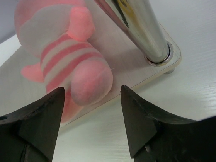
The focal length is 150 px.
* **the chrome leg at (139, 19) separation from fingertips:** 81mm
